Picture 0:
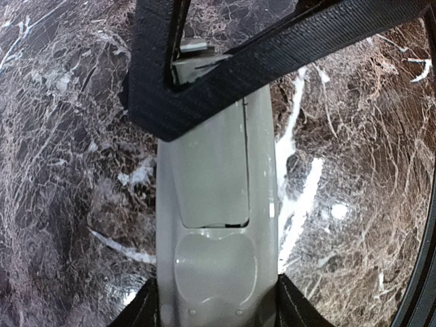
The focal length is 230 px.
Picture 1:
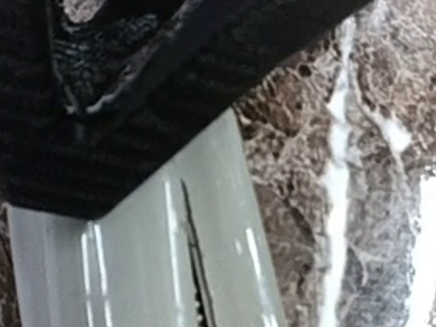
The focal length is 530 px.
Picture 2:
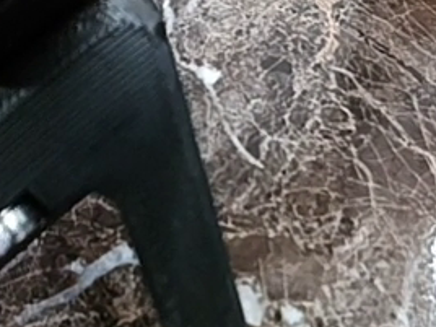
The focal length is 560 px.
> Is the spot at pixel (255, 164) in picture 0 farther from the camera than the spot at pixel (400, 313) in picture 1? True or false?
False
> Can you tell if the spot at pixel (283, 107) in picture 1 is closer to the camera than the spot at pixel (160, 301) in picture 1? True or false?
False
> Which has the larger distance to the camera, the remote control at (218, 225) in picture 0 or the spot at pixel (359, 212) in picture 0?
The spot at pixel (359, 212) in picture 0
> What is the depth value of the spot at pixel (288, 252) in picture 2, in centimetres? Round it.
Around 14 cm
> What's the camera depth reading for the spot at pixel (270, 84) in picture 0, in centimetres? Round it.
Around 12 cm
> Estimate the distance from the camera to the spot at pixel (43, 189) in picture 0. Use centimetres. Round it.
Around 10 cm
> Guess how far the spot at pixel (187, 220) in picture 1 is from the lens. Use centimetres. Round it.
Around 9 cm
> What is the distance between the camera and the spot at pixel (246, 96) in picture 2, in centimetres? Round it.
Around 16 cm
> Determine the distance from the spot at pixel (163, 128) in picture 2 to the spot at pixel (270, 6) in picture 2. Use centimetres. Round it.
Around 14 cm
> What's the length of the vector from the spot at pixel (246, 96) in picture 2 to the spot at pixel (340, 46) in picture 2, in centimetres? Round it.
Around 4 cm
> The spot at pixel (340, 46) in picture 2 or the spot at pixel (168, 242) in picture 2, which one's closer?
The spot at pixel (168, 242) in picture 2
